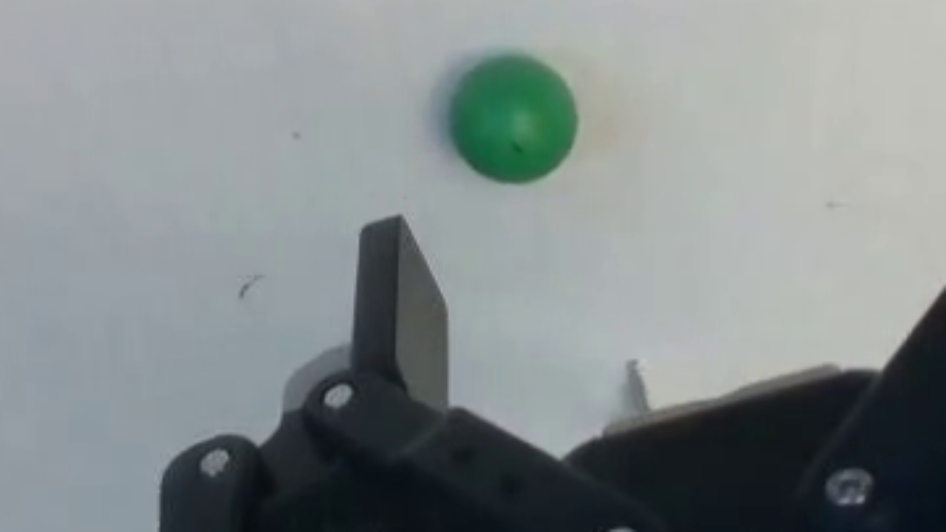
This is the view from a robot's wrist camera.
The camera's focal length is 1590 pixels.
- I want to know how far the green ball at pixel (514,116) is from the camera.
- ~53.4 cm.
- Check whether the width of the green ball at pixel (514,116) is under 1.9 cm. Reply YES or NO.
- NO.
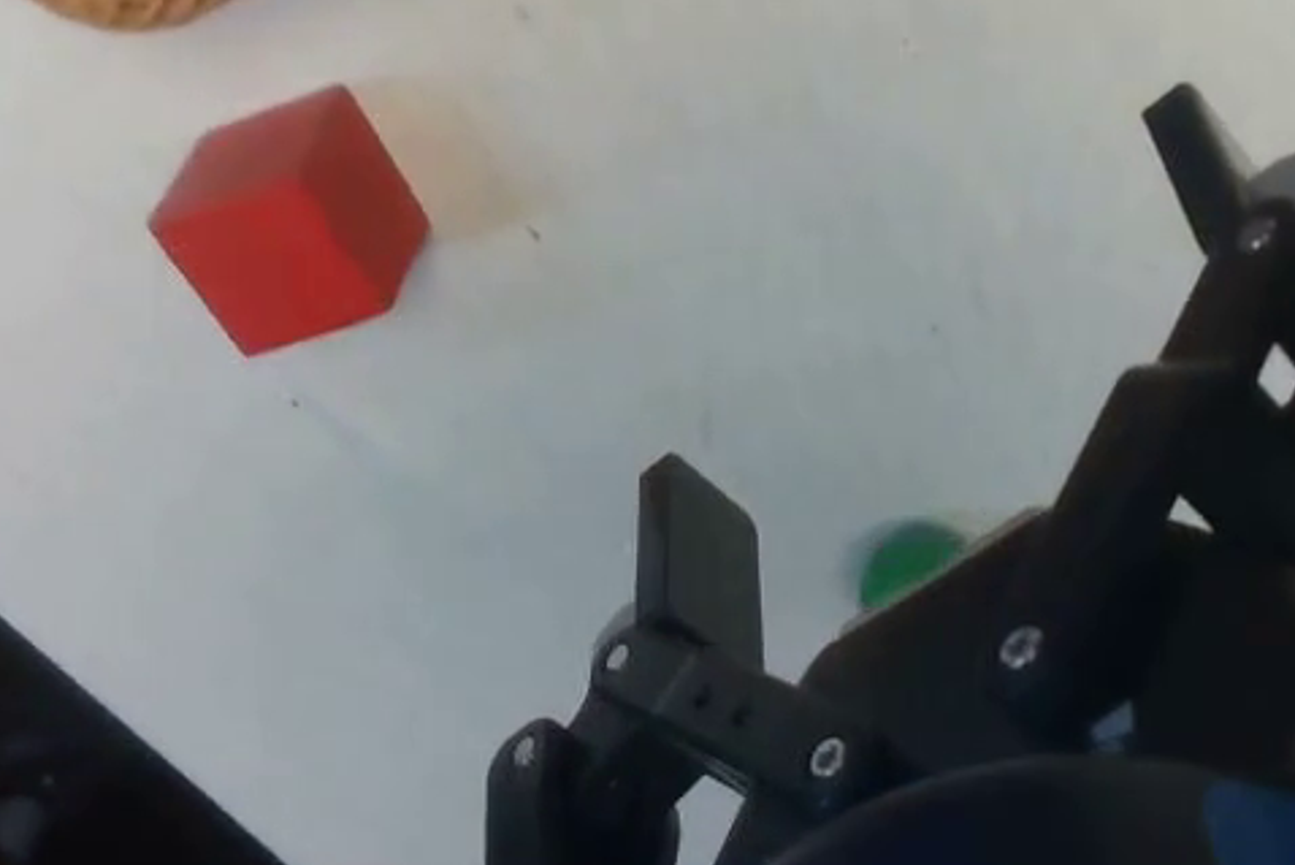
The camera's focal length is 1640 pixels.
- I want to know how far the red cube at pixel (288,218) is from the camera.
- ~43.9 cm.
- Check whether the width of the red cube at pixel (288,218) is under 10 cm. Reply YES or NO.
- YES.
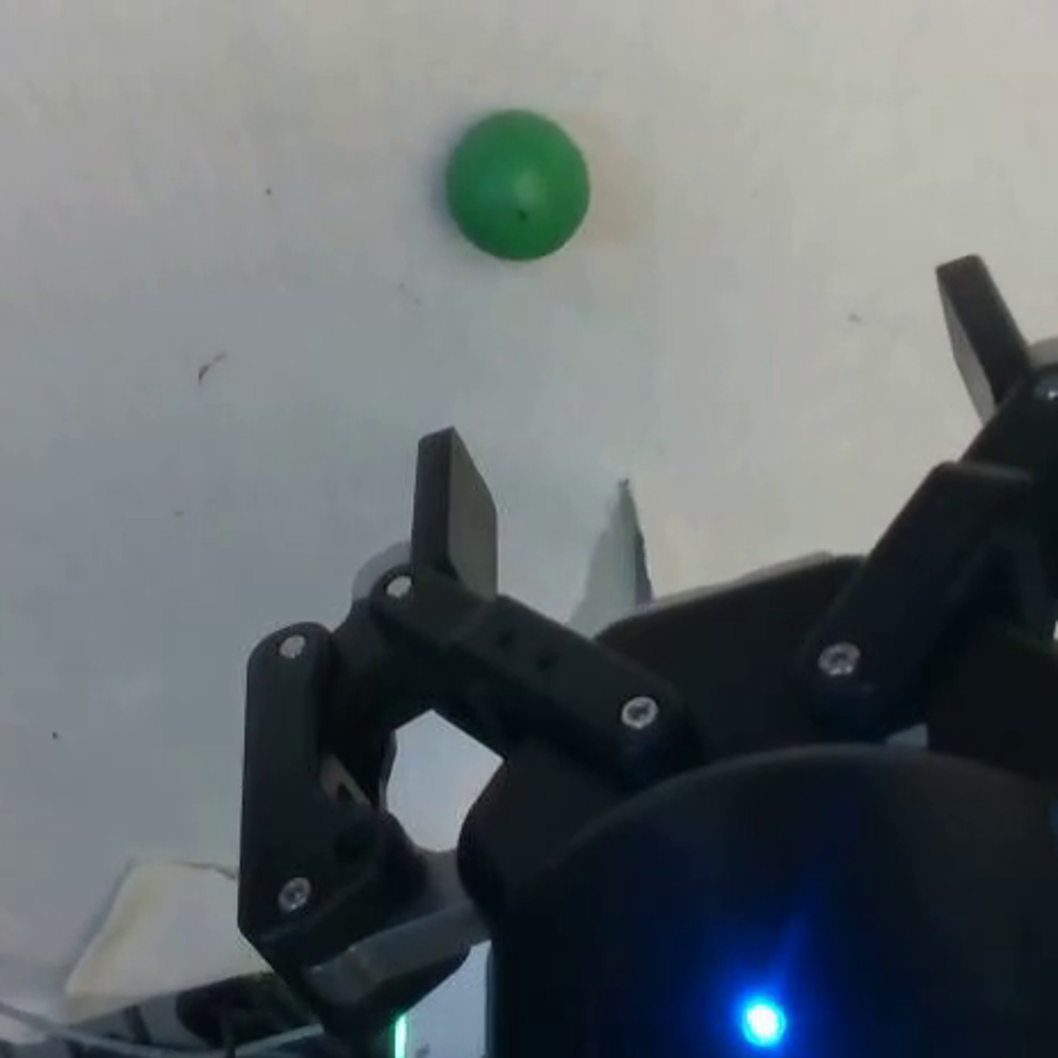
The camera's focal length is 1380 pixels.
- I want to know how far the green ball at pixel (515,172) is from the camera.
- ~40.7 cm.
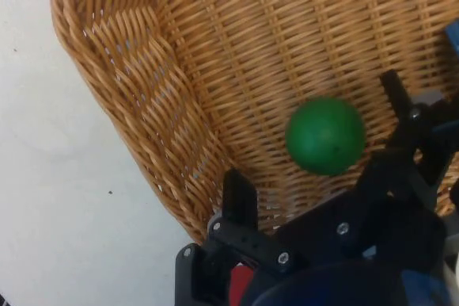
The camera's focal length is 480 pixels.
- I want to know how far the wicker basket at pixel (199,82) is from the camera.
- ~28.8 cm.
